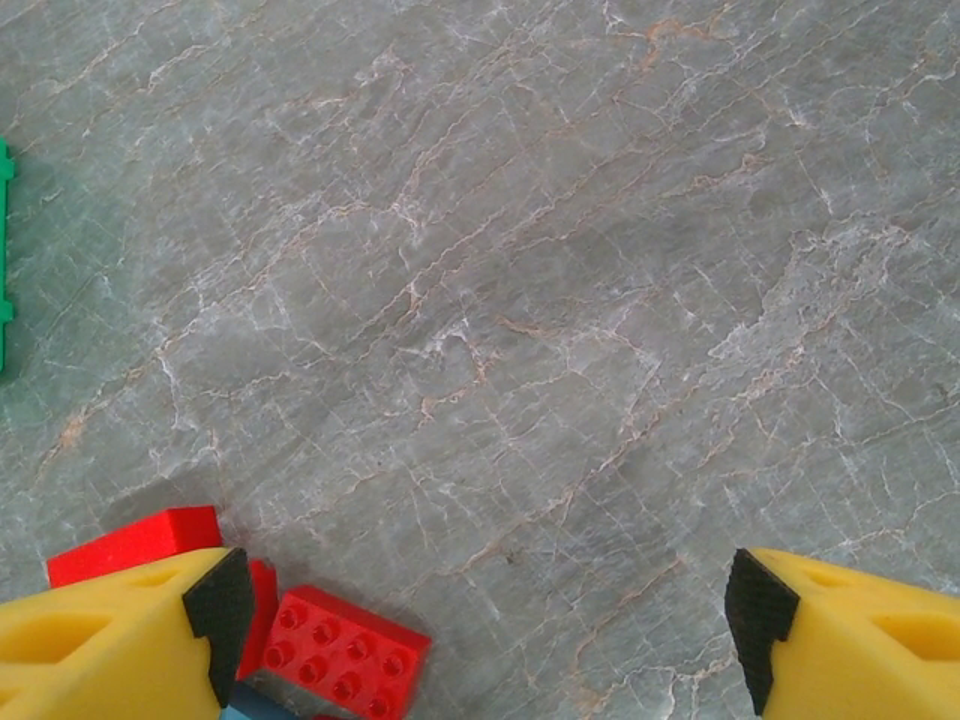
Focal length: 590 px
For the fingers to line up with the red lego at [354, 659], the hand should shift 5.3 cm to the left.
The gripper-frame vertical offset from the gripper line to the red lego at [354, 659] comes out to 14.0 cm down.
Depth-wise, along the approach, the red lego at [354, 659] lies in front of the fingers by 8.8 cm.
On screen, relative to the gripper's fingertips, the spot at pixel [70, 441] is higher.
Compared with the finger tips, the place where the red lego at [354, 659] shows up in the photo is lower.
